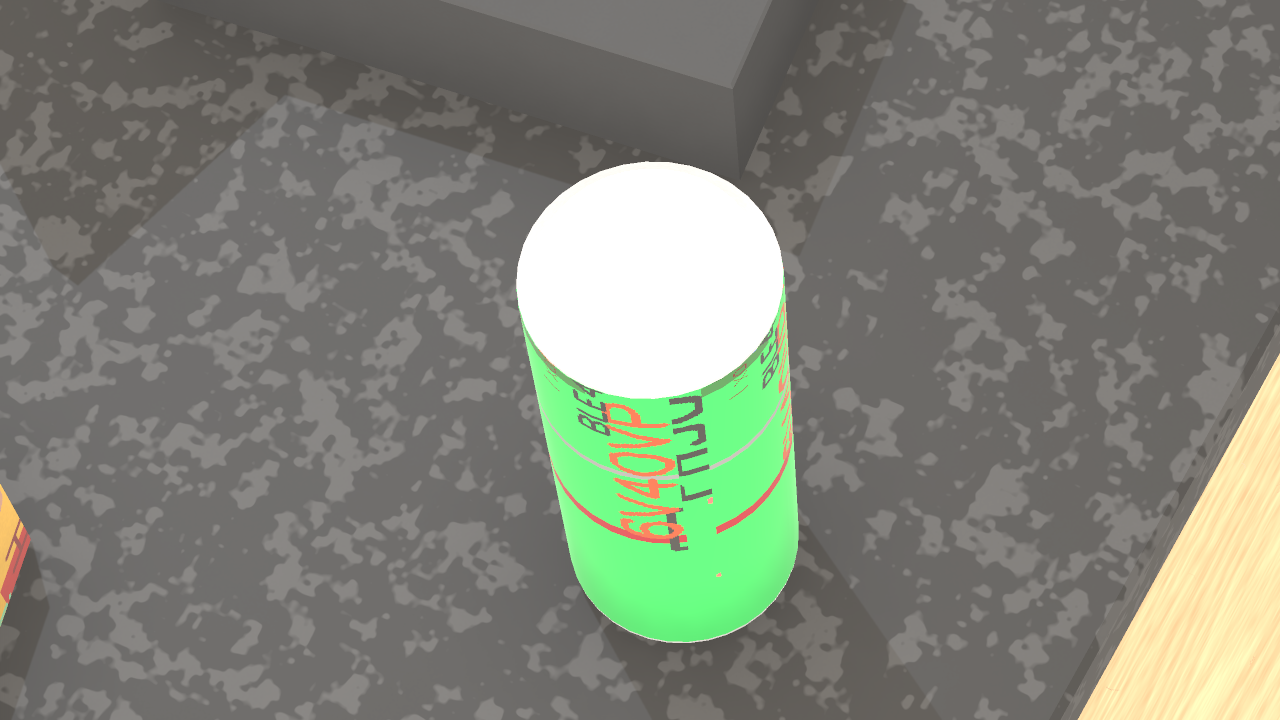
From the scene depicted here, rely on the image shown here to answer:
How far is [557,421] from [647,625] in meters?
0.089

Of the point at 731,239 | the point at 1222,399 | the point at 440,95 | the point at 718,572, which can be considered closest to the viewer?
the point at 731,239

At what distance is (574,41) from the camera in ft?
2.596

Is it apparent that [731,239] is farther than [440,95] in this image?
No

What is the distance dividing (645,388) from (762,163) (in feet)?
0.603

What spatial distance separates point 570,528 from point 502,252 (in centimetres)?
10.2

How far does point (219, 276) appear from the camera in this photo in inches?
32.21

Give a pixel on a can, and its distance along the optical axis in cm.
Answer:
[665, 396], 65.0 cm

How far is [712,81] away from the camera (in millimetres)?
783

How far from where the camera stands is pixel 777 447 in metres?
0.703

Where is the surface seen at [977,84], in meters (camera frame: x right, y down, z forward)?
(0.084, -0.068, 0.829)

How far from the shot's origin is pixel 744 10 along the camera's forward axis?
2.595 feet

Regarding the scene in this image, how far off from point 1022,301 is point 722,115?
0.085m

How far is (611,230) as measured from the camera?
2.174ft

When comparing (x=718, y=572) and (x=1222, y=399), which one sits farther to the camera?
(x=1222, y=399)

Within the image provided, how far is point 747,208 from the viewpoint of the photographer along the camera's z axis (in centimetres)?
66.5

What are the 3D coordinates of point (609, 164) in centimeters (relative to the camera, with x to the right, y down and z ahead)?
(-0.8, -4.8, 82.5)

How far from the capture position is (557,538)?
30.72 inches
